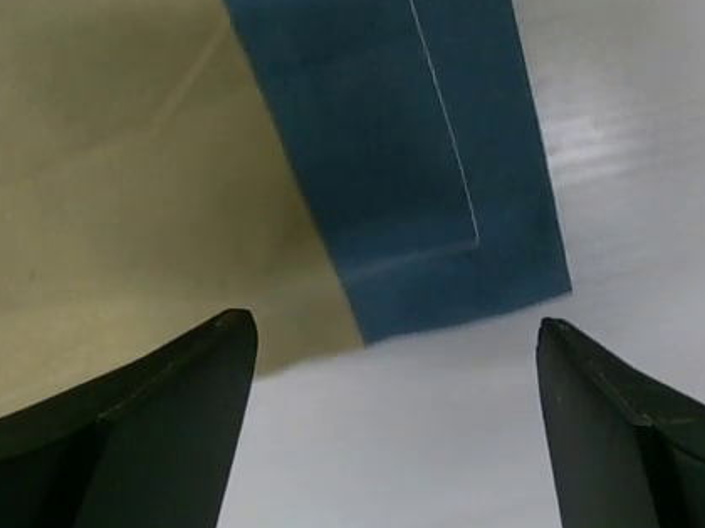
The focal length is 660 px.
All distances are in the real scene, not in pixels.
How long would a straight line from pixel column 313, row 67 to pixel column 524, row 294 be?
82 mm
Tell me how far into the scene pixel column 680, row 419 sits, measured from the camera.
82 mm
How do pixel column 313, row 67 and pixel column 524, row 294 compare, which is closer to the camera?
pixel column 313, row 67
depth from camera for pixel column 170, row 213
155 mm
Tell me the distance from the viewpoint to pixel column 257, row 290.
168 mm
Depth reading at pixel column 663, row 136?
154 mm
In the actual world, pixel column 203, row 131 is how far from pixel column 663, row 136?
108 mm
What's the range from the camera to pixel column 203, row 131?
145 mm
